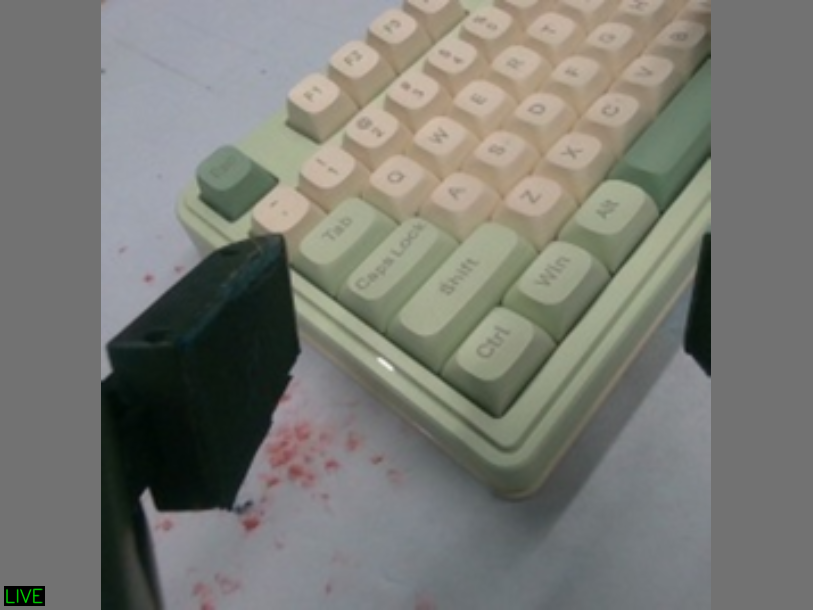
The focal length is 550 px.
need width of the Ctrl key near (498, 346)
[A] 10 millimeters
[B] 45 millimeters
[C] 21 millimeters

[C] 21 millimeters

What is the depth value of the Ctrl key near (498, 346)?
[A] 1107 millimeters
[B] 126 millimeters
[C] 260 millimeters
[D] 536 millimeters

[B] 126 millimeters

